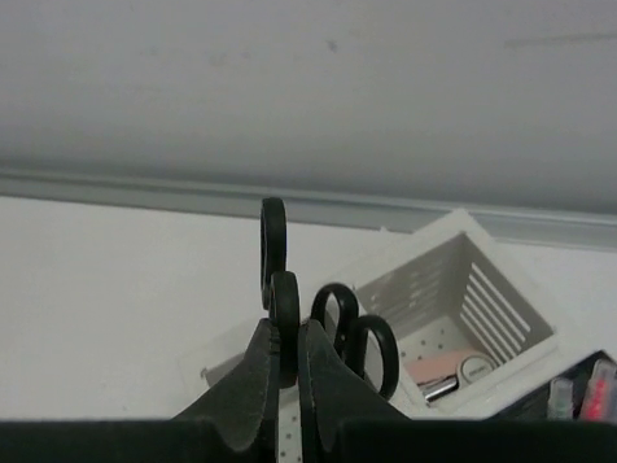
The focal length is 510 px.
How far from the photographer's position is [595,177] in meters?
0.447

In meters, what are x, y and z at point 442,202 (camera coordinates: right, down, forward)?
(0.126, -0.026, 0.484)

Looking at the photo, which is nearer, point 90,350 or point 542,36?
point 542,36

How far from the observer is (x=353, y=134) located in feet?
1.561

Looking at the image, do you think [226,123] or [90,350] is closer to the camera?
[90,350]

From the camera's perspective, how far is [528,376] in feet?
0.778

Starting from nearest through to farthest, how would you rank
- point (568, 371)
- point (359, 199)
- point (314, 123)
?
1. point (568, 371)
2. point (314, 123)
3. point (359, 199)

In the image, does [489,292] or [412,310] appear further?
[412,310]

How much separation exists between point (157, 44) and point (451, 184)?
299 mm

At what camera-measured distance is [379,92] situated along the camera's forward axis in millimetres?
435

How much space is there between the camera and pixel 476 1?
1.184 ft

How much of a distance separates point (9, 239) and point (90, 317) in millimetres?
153

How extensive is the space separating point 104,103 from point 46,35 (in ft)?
0.260

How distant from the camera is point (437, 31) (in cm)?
38.3

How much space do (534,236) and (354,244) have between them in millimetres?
156

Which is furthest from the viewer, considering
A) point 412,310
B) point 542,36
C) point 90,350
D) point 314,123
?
point 314,123

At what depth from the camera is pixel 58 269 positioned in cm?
48.7

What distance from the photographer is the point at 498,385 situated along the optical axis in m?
0.237

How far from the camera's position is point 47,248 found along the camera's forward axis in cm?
50.6

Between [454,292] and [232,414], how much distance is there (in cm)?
28.2

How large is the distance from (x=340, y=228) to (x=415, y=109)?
12.2 cm

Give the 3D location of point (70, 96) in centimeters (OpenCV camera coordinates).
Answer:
(-24.7, -14.0, 52.8)

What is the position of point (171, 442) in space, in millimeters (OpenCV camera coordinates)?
(-9, 14, 33)
